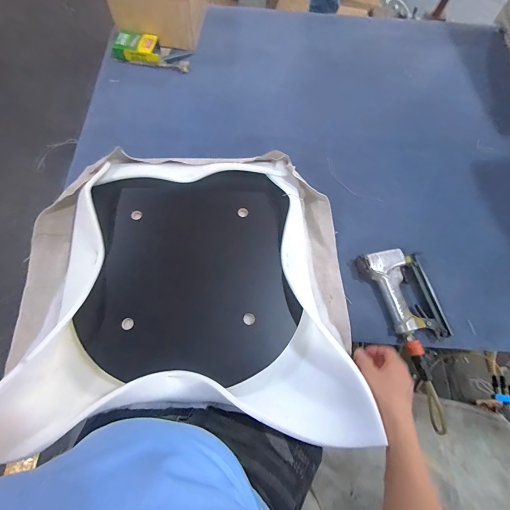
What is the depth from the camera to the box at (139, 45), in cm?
83.6
